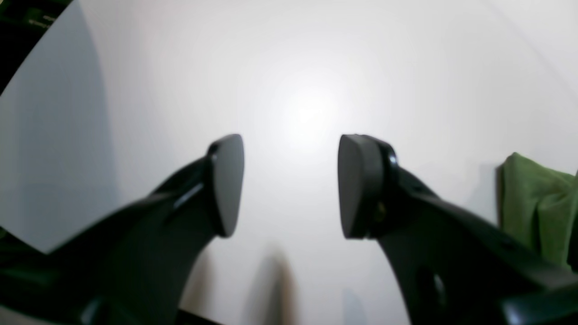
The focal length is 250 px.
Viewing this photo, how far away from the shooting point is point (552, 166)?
24.1 cm

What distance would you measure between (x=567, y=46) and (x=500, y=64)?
11.6 cm

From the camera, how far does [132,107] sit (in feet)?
0.709

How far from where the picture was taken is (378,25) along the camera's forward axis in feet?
0.910

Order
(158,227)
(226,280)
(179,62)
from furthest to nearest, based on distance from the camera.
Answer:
(179,62)
(226,280)
(158,227)

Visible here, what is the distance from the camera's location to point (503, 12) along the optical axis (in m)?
0.305

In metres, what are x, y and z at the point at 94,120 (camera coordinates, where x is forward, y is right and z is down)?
(0.208, -0.171, -0.039)

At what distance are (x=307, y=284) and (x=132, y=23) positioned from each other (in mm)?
297

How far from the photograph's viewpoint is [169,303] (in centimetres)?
6.9

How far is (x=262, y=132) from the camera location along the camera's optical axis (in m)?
0.221

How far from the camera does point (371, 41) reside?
0.269 metres

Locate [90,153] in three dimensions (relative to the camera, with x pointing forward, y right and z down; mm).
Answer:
(199, -166, -10)

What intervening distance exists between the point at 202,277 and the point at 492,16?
1.418 feet

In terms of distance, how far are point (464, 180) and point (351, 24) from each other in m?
0.202

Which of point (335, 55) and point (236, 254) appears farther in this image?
point (335, 55)

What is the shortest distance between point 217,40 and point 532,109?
1.124 feet

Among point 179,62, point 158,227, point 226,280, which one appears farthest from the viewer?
point 179,62

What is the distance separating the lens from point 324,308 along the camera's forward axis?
17.9cm

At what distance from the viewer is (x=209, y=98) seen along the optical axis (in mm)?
226

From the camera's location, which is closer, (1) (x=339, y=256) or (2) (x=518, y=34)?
(1) (x=339, y=256)

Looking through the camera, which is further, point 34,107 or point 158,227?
point 34,107

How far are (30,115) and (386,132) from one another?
31.4 cm

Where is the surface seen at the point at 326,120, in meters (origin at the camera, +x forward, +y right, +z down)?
(0.231, 0.031, -0.042)
